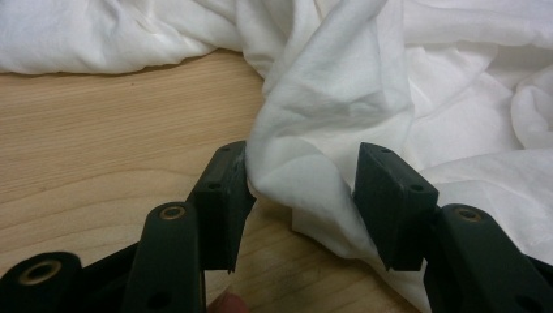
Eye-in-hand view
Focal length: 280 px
Question: What distance is the spot at pixel x=108, y=63 from the camera at?
Answer: Roughly 15.7 cm

Question: What distance is the white cloth at pixel x=307, y=131 from the camera at?
Answer: Roughly 10.4 cm

Question: What distance is the spot at pixel x=28, y=85 from the camera at?
Answer: Roughly 15.9 cm

Question: What distance is the spot at pixel x=191, y=162 from the camera at?
Answer: Roughly 13.3 cm

Question: What distance is the spot at pixel x=449, y=231 from the camera at?
Answer: Roughly 6.4 cm

Question: What distance is the spot at pixel x=461, y=155 from the camera at?
Answer: Roughly 12.7 cm

Question: What's the distance to the spot at pixel x=26, y=176 from the camera position?
Answer: Roughly 12.8 cm

Question: Checking: how far is the spot at pixel x=178, y=223 from my camera right now?
Answer: Roughly 6.6 cm

